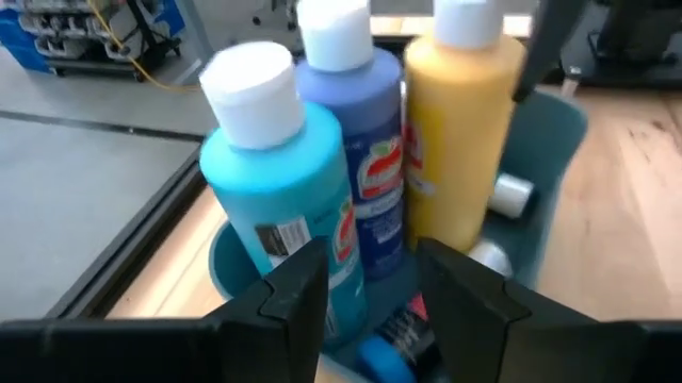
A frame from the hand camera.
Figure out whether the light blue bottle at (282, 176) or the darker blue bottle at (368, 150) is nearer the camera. the light blue bottle
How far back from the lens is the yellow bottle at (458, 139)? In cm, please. 15.5 cm
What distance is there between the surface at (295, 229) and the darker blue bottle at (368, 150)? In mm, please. 52 mm
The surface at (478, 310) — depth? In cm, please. 6.7 cm
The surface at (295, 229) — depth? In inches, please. 4.7 in
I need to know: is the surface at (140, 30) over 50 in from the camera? yes
